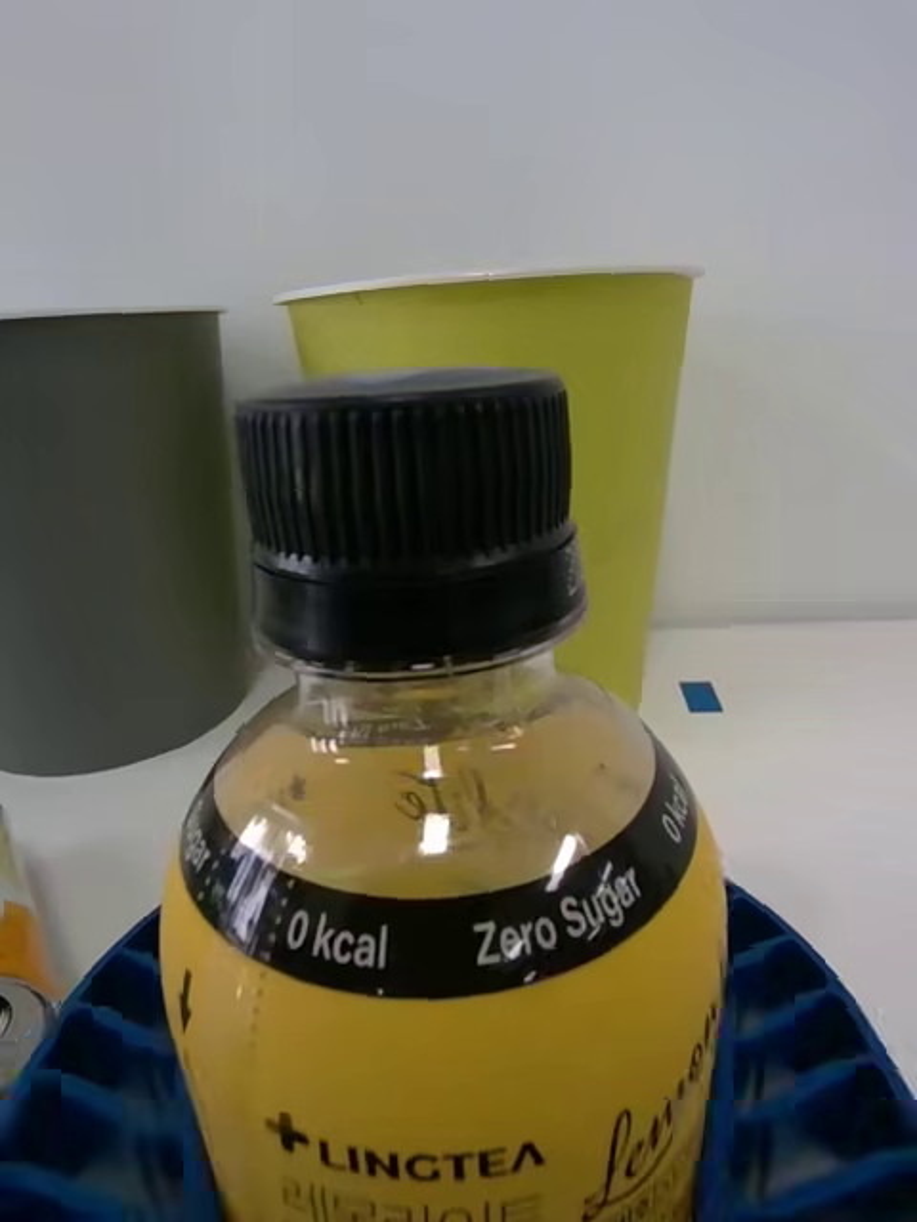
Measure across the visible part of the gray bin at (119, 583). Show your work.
Physical span ≈ 22.9 cm
Opposite edges: (123, 314), (123, 762)
Span in the image = 762 − 314 = 448 px
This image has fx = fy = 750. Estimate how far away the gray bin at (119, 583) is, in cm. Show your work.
Depth = focal length × physical span ÷ span in the image = 750 × 22.9 ÷ 448 = 38.3 cm
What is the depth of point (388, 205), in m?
0.430
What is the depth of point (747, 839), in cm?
32.2
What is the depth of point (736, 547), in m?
0.507
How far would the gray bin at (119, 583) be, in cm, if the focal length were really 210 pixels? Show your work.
Depth = focal length × physical span ÷ span in the image = 210 × 22.9 ÷ 448 = 10.7 cm
